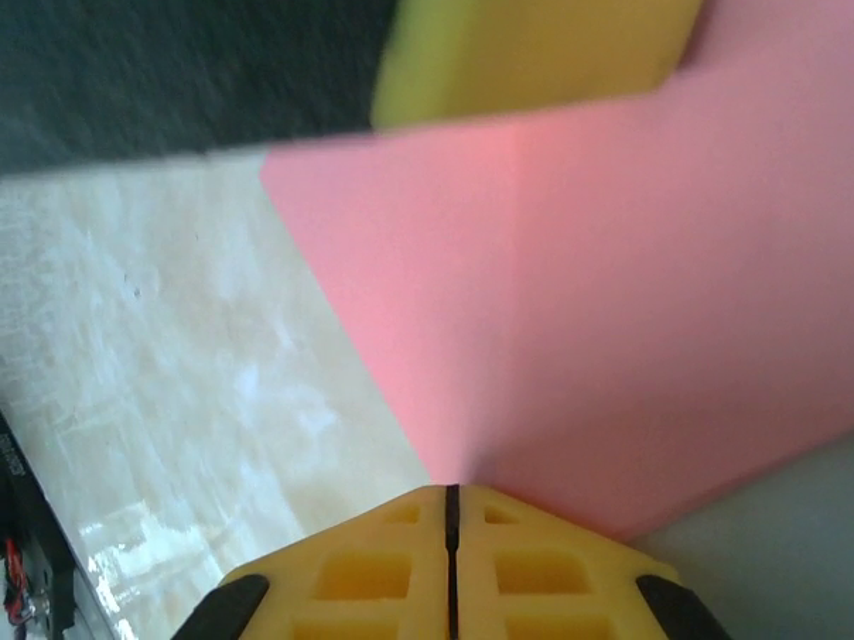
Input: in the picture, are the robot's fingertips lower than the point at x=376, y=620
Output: no
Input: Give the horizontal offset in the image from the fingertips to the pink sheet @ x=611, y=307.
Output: right by 2.0 centimetres
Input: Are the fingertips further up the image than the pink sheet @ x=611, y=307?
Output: no
